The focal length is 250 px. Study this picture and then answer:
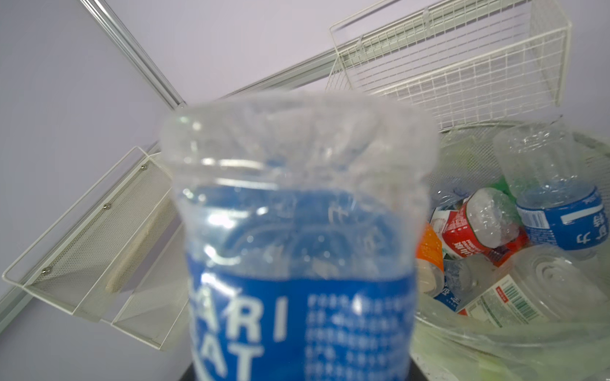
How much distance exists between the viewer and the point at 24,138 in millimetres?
442

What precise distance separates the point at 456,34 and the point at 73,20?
2.486 feet

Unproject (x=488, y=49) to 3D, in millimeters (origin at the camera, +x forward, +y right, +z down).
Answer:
(383, 284, -205)

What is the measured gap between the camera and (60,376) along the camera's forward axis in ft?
1.527

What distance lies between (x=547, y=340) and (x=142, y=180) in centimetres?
68.8

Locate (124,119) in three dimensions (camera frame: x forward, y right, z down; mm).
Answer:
(579, -437, -161)

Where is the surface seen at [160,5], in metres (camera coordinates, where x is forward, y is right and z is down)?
(0.502, -0.306, -0.364)

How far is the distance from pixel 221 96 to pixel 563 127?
63.0 cm

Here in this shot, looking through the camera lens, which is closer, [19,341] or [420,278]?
[420,278]

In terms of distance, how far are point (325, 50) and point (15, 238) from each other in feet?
2.099

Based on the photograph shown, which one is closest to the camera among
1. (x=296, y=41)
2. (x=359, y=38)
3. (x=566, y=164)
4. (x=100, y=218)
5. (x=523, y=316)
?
(x=523, y=316)

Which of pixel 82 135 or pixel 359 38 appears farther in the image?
pixel 82 135

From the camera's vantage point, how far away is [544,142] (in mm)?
253

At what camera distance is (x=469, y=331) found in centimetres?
19.7

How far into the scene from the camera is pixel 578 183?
0.788 ft

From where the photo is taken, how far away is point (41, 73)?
467 millimetres

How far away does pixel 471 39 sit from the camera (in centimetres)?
38.0

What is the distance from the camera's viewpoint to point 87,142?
0.516 metres

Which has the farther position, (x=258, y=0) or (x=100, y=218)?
(x=100, y=218)

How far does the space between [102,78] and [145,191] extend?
0.266 m

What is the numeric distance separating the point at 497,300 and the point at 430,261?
61 millimetres

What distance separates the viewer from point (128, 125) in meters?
0.585

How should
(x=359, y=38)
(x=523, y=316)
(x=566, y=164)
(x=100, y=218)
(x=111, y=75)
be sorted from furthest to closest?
(x=111, y=75)
(x=100, y=218)
(x=359, y=38)
(x=566, y=164)
(x=523, y=316)
